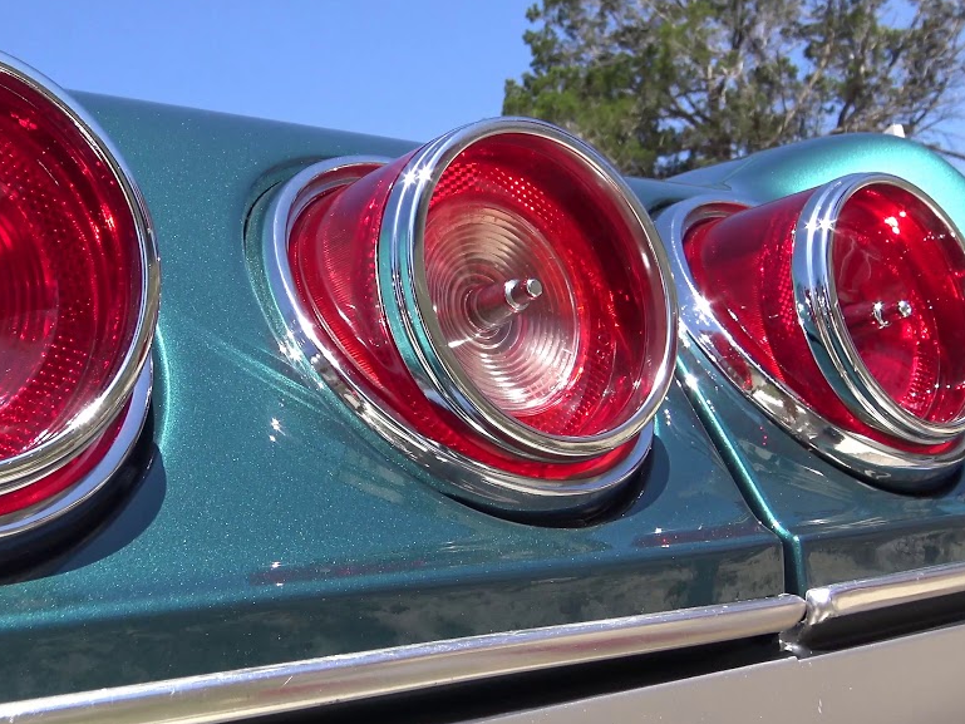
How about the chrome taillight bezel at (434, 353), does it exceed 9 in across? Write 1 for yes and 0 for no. 0
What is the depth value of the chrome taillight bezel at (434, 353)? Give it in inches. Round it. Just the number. 19
